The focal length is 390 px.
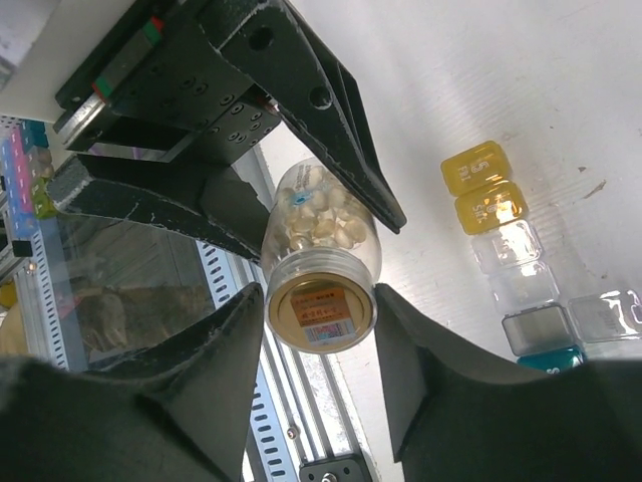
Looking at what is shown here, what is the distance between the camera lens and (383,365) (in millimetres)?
124

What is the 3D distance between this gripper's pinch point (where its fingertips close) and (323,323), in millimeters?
15

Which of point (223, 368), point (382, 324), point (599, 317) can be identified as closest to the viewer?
point (223, 368)

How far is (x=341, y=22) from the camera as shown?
0.356m

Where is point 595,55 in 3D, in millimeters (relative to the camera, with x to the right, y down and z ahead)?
(181, -125, 257)

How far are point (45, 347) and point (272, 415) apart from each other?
1.521 feet

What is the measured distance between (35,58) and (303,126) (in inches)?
3.15

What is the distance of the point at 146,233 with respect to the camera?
50.6 cm

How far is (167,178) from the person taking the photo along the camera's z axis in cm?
15.6

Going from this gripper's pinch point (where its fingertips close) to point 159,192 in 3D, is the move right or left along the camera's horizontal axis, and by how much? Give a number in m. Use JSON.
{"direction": "left", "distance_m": 0.060}

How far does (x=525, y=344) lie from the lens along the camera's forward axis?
0.846 feet

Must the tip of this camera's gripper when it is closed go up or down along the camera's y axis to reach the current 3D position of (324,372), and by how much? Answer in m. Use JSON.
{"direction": "down", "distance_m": 0.101}

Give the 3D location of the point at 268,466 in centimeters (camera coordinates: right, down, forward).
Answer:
(-5.5, 22.6, 39.3)

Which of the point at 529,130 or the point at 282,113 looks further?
the point at 529,130

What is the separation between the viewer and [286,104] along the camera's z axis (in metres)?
0.133

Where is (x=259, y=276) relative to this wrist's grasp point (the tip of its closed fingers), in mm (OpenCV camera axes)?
(-64, 16, 254)

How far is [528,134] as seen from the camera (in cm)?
27.6

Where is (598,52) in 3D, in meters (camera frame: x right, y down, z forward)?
(0.183, -0.127, 0.256)

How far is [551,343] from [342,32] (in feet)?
1.007

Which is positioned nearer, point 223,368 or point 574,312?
point 223,368

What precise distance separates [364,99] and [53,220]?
0.563m

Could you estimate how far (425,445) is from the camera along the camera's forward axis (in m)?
0.076

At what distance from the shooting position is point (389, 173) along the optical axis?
1.081 feet

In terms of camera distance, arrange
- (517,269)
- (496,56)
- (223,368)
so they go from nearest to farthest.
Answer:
1. (223,368)
2. (517,269)
3. (496,56)

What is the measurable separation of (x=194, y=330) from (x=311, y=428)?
0.314 m

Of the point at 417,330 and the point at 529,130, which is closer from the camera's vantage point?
the point at 417,330

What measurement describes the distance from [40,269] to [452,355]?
752 millimetres
